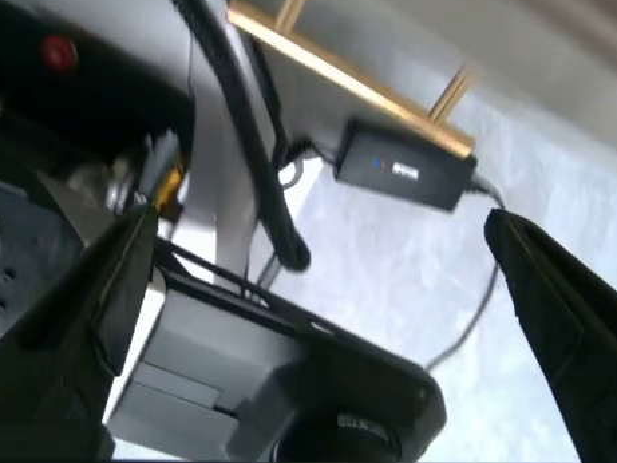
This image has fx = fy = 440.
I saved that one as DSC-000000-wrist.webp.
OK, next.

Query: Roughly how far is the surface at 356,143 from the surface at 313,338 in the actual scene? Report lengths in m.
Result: About 0.412 m
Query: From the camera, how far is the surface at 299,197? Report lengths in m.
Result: About 0.714 m
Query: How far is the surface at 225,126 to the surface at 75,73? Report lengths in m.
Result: About 0.153 m
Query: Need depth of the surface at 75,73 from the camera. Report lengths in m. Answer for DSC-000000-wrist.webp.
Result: About 0.412 m
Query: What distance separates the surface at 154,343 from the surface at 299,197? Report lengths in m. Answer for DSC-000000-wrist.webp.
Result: About 0.470 m
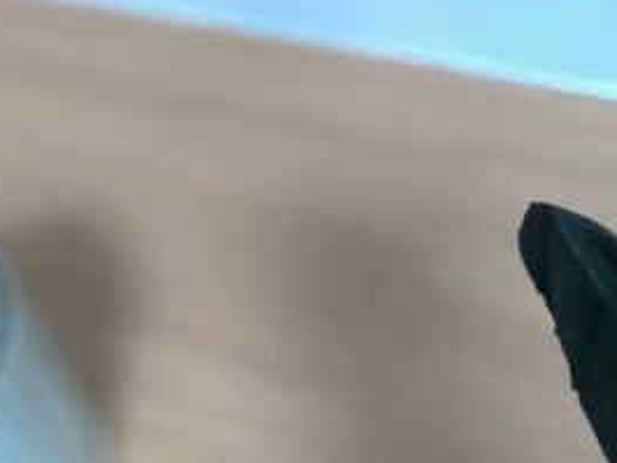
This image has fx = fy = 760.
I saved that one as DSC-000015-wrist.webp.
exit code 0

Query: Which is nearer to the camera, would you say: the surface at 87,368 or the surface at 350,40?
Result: The surface at 87,368
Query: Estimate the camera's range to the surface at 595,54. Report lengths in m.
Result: About 0.630 m
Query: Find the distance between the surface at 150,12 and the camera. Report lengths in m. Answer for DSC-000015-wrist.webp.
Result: About 0.724 m
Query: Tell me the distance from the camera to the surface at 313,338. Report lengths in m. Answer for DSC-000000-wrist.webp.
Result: About 0.286 m
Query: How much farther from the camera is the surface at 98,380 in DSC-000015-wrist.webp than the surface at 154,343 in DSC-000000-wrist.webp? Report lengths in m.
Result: 0.243 m
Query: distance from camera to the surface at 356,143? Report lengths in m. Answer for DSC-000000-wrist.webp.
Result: About 0.641 m
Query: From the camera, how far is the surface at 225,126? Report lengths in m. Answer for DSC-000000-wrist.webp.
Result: About 0.424 m
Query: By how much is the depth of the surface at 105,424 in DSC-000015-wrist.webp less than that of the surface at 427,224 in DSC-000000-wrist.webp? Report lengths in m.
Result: 0.252 m
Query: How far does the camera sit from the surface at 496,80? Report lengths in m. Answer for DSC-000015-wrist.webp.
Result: About 0.667 m
